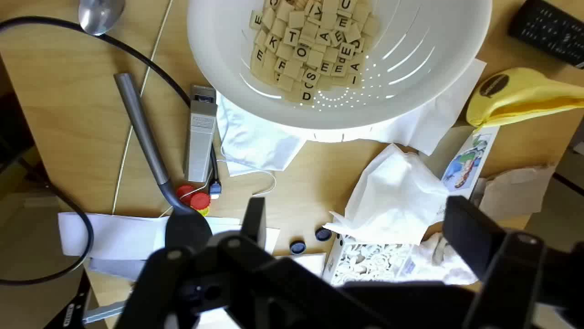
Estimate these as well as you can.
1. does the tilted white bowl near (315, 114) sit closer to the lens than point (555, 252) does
no
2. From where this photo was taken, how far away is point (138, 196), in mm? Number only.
522
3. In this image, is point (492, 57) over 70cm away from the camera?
no
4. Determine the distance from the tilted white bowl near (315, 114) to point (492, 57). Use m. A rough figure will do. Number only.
0.39
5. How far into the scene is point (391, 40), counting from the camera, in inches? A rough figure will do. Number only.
16
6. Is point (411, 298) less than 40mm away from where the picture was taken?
no
